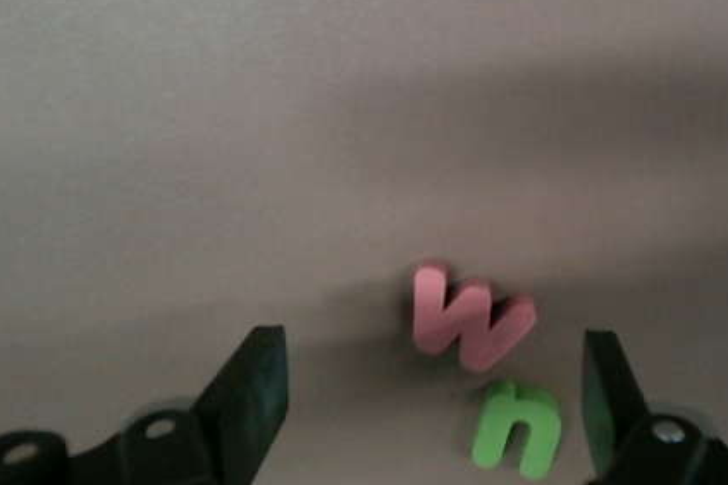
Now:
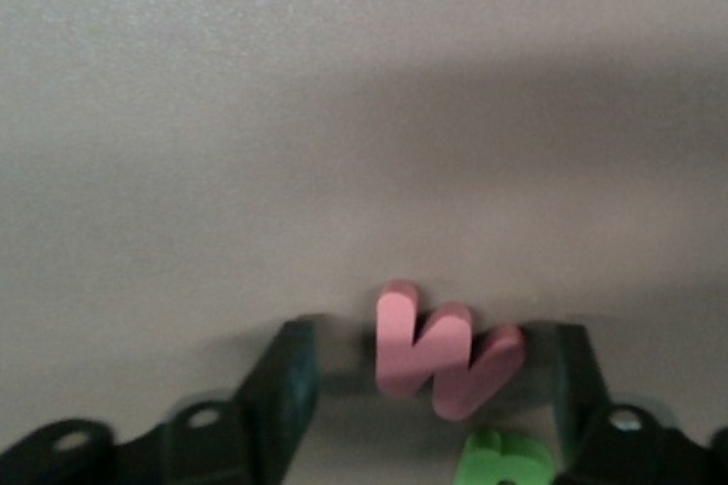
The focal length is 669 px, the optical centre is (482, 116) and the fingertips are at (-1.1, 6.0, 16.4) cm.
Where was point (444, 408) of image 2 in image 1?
[469, 361]
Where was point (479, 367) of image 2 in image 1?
[497, 328]
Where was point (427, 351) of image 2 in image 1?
[454, 316]
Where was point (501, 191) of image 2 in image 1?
[515, 185]
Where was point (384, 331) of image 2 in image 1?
[420, 299]
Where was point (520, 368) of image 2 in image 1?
[531, 330]
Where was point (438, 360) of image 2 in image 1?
[463, 323]
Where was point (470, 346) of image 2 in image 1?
[490, 312]
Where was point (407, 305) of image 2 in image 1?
[438, 278]
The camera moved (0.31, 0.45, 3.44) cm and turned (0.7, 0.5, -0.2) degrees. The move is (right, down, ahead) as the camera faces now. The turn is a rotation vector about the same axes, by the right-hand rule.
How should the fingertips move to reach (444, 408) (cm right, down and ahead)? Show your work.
Match in image 1: (469, 361)
Lens distortion: small
With the camera's turn undone = (469, 361) rotated by (-0.7, -0.5, 0.2) degrees = (462, 370)
Parallax in y = 370 - 408 = -38 px
Pixels from centre = 370 - 116 = 254 px
Depth = (focal length * move down - pixels from centre * move ahead) / parallax = (669 * 0.45 - 254 * 3.44) / (-38) = (301.05 - 873.76) / (-38) = -572.71 / (-38) = 15.1 cm
Right of the camera = (x - centre x) * depth / focal length = (444 - 482) * 15.1 / 669 = -0.9 cm
Down from the camera = (y - centre y) * depth / focal length = (408 - 116) * 15.1 / 669 = 6.6 cm
From the fingertips = (right, down, depth) - fingertips = (-0.9, 6.6, 15.1) - (-1.1, 6.0, 16.4) = (0.2, 0.6, -1.3) cm
Between the fingers? yes
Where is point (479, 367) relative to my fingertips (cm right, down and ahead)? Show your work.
Match in image 1: (497, 328)
Lens distortion: small
With the camera's turn undone = (497, 328) rotated by (-0.7, -0.5, 0.2) degrees = (490, 337)
Parallax in y = 337 - 367 = -30 px
Pixels from centre = 337 - 116 = 221 px
Depth = (focal length * move down - pixels from centre * move ahead) / parallax = (669 * 0.45 - 221 * 3.44) / (-30) = (301.05 - 760.24) / (-30) = -459.19 / (-30) = 15.3 cm
Right of the camera = (x - centre x) * depth / focal length = (479 - 482) * 15.3 / 669 = -0.1 cm
Down from the camera = (y - centre y) * depth / focal length = (367 - 116) * 15.3 / 669 = 5.7 cm
From the fingertips = (right, down, depth) - fingertips = (-0.1, 5.7, 15.3) - (-1.1, 6.0, 16.4) = (1.0, -0.3, -1.1) cm
Between the fingers? yes
